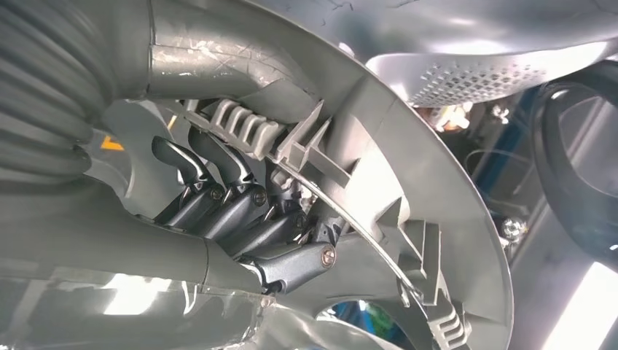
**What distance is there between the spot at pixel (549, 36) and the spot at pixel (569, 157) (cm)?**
The actual distance between the spot at pixel (549, 36) and the spot at pixel (569, 157) is close to 19.4 centimeters.

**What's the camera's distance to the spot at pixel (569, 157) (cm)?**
From the viewpoint of this photo, the spot at pixel (569, 157) is 29.1 centimeters away.

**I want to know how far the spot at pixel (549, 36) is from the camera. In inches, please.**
Looking through the camera, the spot at pixel (549, 36) is about 6.0 inches away.

